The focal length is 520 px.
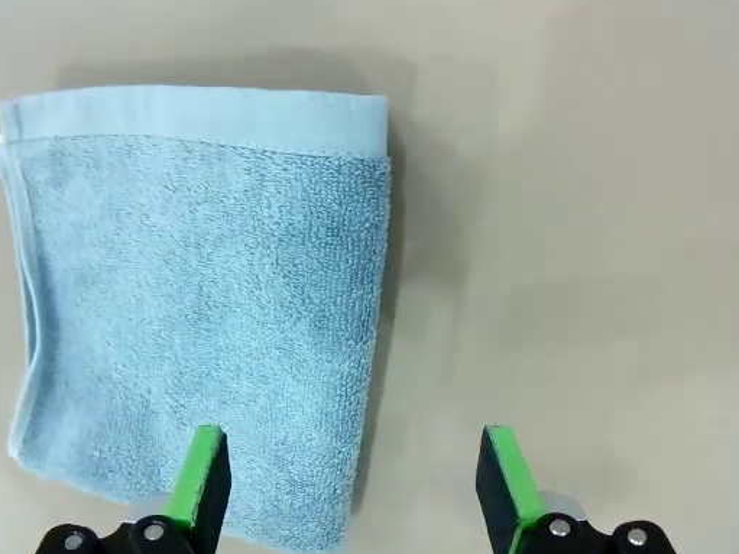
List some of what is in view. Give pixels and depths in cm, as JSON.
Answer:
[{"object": "grey-blue towel", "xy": [200, 311], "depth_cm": 19.0}]

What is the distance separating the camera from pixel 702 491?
0.178m

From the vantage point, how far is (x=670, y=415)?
17.4 cm

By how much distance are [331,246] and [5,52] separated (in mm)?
197

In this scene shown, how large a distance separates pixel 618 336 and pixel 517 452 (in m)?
0.079

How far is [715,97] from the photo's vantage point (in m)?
0.144

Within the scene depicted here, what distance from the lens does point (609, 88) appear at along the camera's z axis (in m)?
0.152

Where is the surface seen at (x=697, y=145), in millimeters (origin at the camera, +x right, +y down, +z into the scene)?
(111, -45, 149)

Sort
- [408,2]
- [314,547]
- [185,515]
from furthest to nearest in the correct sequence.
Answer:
[314,547], [408,2], [185,515]

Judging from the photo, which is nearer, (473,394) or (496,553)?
(496,553)

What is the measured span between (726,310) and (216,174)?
0.616ft

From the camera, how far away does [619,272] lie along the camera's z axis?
16.7 cm

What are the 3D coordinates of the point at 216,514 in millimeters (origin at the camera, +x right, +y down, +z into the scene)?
(-36, 56, 112)

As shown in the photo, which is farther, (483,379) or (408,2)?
(483,379)

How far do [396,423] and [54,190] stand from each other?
0.563 feet

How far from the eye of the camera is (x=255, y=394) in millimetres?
194

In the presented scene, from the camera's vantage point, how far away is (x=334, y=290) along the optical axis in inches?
6.72

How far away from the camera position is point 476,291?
7.10 inches
